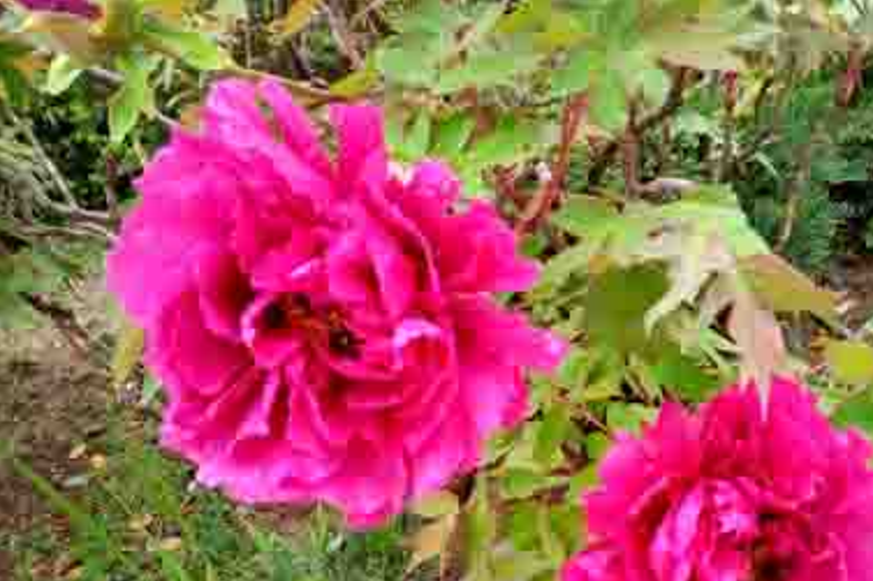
- Length of the straight line joining the large pink peony bloom at x=320, y=309 and the flower center at x=313, y=325 (m)?
= 0.008
- Which sits closer to the camera, the brown stem at x=559, y=167 or the spot at x=279, y=461, in this frame?
= spot at x=279, y=461
- What's the depth of the large pink peony bloom at x=320, y=309 in this frame (m)?
= 0.615
- depth from camera for the flower center at x=313, y=325
(Unit: m)
= 0.620
